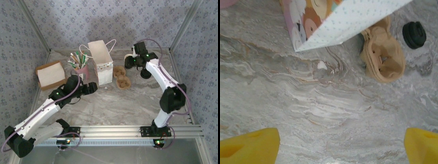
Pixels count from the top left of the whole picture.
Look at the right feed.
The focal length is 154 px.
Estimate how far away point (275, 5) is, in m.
0.283
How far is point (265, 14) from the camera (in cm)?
27.1
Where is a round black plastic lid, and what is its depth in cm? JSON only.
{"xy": [415, 35], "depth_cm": 46.7}
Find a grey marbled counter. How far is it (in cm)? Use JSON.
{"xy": [330, 102], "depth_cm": 31.1}
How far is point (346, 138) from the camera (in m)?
0.317
